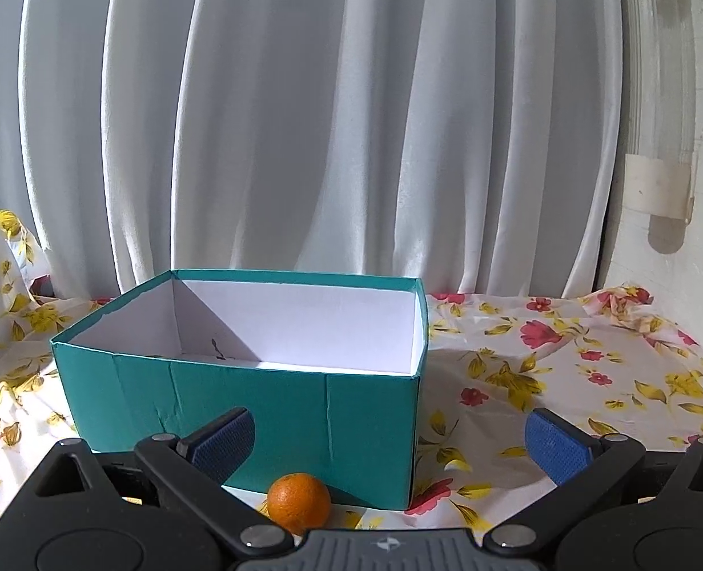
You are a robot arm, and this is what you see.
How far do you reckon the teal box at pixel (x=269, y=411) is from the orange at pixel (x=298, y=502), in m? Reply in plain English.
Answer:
The real-world distance between the teal box at pixel (x=269, y=411) and the orange at pixel (x=298, y=502) is approximately 0.060 m.
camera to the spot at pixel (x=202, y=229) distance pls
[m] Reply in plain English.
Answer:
The estimated depth of the spot at pixel (x=202, y=229) from the camera is 0.615 m.
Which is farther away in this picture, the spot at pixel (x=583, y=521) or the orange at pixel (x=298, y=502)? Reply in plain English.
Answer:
Of the spot at pixel (x=583, y=521) and the orange at pixel (x=298, y=502), the camera is farther from the orange at pixel (x=298, y=502).
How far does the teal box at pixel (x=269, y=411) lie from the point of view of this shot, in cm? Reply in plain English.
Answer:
Measured from the camera, the teal box at pixel (x=269, y=411) is 25.1 cm away.
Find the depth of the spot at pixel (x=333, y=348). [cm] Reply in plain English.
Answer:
From the viewpoint of this photo, the spot at pixel (x=333, y=348) is 45.9 cm away.
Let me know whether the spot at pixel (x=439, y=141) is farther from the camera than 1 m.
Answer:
nope
